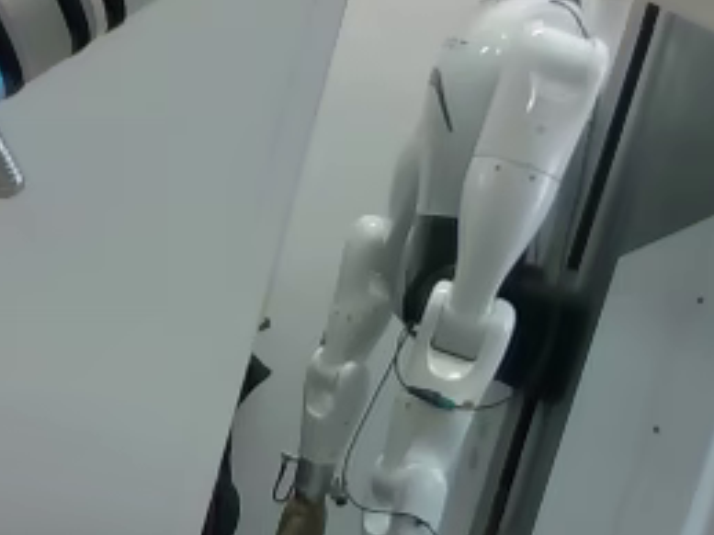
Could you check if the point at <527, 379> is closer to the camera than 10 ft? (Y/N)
Y

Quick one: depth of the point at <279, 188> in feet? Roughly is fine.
3 ft

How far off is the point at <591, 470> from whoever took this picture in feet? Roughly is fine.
7 ft

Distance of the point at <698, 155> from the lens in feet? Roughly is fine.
7 ft

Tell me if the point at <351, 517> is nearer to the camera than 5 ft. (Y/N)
N

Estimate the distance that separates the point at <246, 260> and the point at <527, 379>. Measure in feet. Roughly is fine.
4 ft

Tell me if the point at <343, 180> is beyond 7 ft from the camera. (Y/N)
Y

